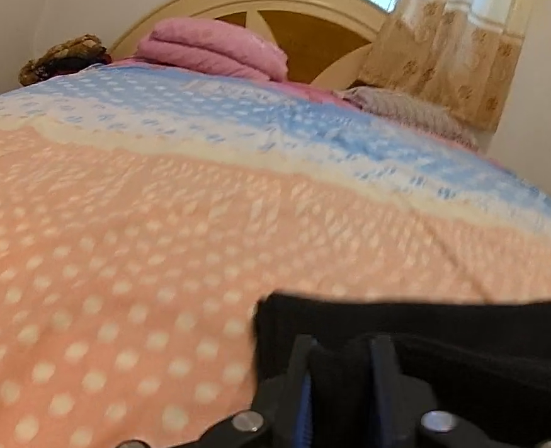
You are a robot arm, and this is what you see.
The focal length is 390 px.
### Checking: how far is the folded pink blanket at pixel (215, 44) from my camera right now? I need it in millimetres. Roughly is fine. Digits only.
1339

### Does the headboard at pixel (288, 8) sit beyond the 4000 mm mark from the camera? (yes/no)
No

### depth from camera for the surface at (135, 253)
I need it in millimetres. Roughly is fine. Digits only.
230

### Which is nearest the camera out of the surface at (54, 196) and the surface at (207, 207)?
surface at (54, 196)

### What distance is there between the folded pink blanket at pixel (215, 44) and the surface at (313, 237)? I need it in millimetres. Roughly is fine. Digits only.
1262

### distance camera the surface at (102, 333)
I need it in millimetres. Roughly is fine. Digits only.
164

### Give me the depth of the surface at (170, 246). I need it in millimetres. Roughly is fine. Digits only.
249

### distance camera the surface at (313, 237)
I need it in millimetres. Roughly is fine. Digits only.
316

